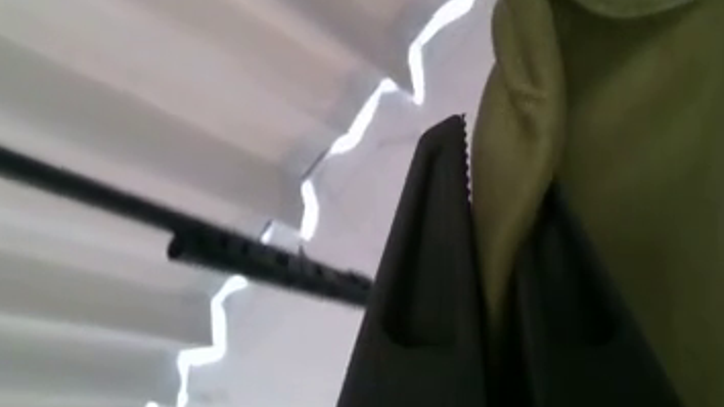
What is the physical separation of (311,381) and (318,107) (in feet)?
1.935

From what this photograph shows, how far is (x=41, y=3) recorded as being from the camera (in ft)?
3.565

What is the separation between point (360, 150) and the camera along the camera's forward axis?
1.556 metres

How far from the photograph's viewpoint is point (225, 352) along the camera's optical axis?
1645 mm

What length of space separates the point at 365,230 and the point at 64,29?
0.704 m

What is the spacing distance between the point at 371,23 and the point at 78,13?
0.570 meters

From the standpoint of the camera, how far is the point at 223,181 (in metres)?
1.443

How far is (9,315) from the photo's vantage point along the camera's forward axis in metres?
1.361

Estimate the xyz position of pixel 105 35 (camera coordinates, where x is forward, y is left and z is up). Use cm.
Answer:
(116.8, 44.0, 29.2)

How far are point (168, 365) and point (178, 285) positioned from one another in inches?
8.24

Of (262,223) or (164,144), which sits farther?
(262,223)

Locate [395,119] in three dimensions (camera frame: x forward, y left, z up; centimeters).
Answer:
(151.7, -8.0, 19.4)

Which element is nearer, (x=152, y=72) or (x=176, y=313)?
(x=152, y=72)

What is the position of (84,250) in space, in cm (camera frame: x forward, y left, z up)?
(140.6, 55.6, -9.2)

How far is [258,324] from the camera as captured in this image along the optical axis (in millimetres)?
1604

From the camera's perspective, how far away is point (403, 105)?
1.511 meters

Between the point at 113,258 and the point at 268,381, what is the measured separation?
1.400 ft

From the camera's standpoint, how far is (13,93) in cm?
113.7

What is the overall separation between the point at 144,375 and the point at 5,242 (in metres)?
0.490

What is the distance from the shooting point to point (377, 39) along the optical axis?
56.33 inches
